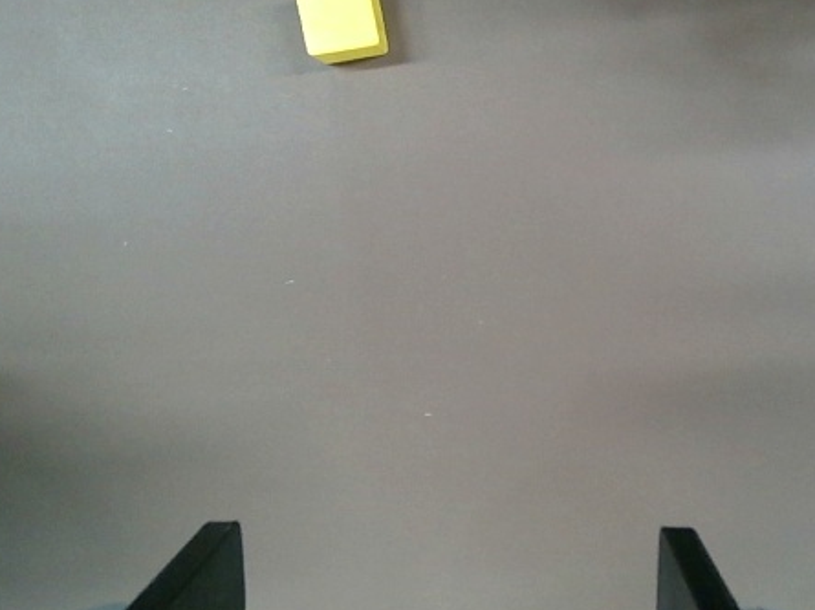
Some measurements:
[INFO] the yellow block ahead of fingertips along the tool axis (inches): 12.8
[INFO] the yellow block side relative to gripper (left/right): left
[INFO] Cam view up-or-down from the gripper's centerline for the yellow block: up
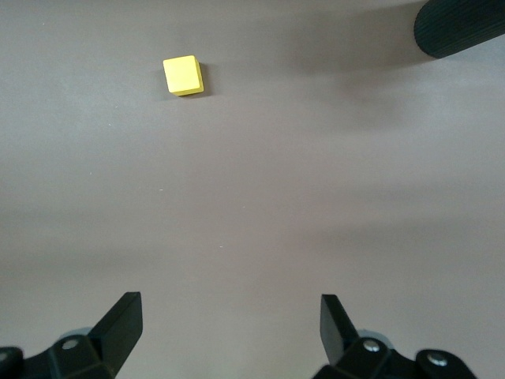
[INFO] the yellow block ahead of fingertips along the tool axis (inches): 12.8
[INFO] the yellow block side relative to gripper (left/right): left
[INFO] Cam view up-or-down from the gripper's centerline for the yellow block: up
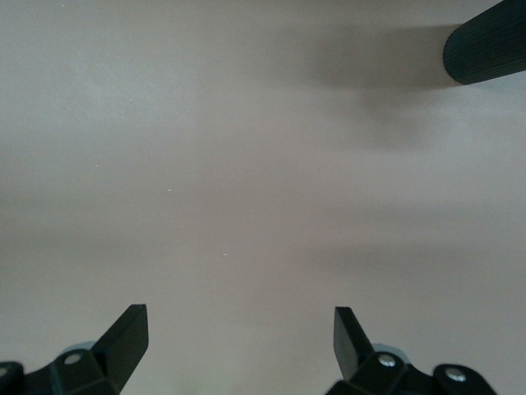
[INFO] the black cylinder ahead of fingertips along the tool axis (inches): 10.2
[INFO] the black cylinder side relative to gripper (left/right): right
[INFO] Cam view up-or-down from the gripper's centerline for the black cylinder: up
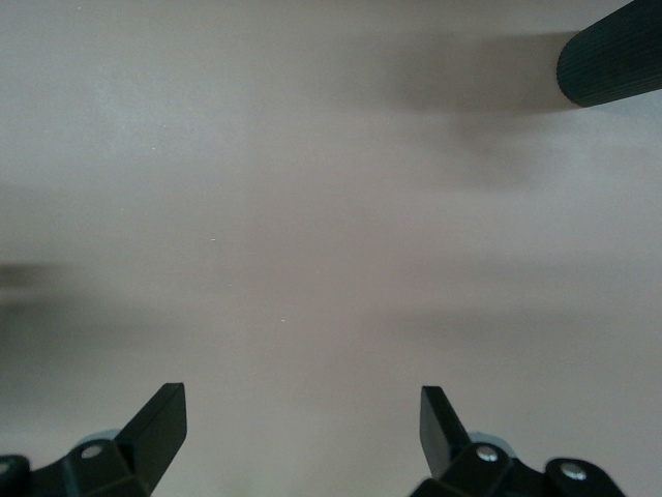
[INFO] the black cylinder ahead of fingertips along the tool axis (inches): 10.2
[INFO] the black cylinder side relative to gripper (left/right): right
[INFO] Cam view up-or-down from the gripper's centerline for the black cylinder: up
